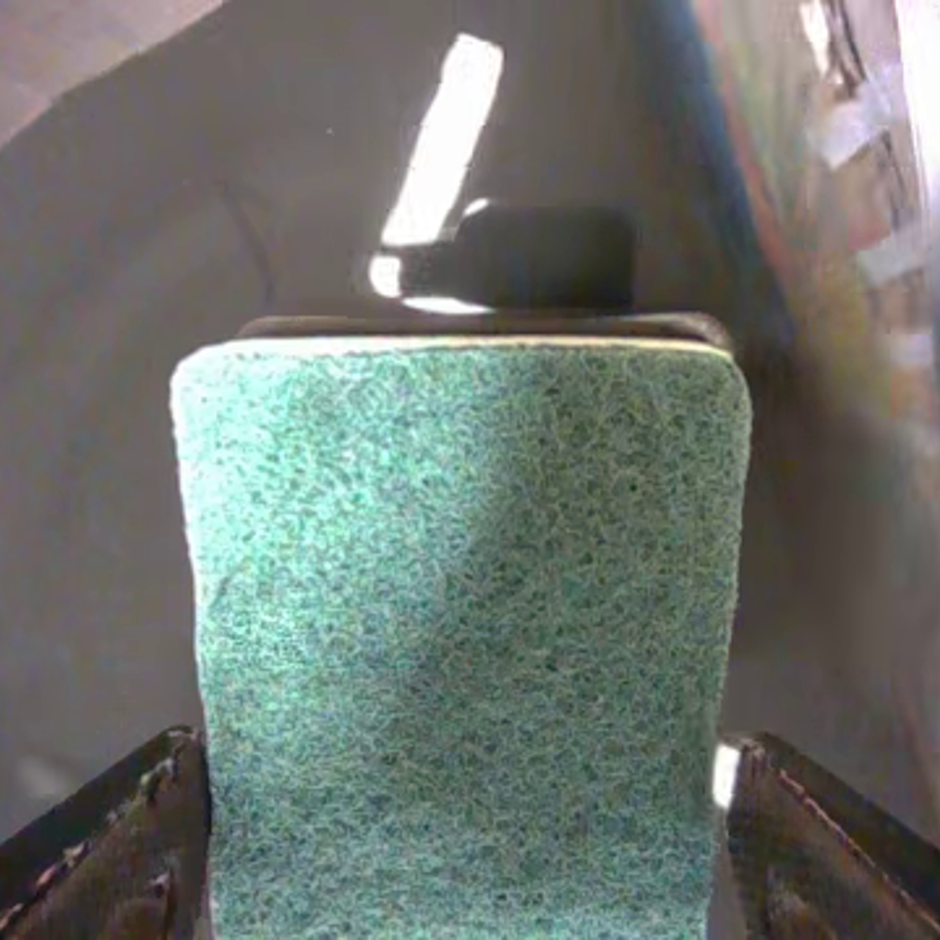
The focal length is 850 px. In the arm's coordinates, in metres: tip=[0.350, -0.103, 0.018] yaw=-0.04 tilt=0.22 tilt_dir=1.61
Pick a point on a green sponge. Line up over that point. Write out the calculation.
Green sponge: pixel (460, 627)
Going straight down, the gripper lands at: (463, 777)
Offset right in the picture ≈ 0.000 m
Offset up in the picture ≈ 0.021 m
Picture right, in the arm's axes = (cos(yaw), sin(yaw)) = (cos(-0.04), sin(-0.04)) = (0.999, -0.040)
Picture up, in the arm's axes = (-sin(yaw), cos(yaw)) = (0.040, 0.999)
Move = offset right × picture right + offset up × picture up = 0.000 × (0.999, -0.040) + 0.021 × (0.040, 0.999) = (0.001, 0.021) m
Target = tip + move = (0.350, -0.103) + (0.001, 0.021) = (0.351, -0.082) m
Length of the move = √(0.001² + 0.021²) = 0.021 m
Lined up to begin with (within 0.02 m)? 0.021 ≥ 0.02, so no
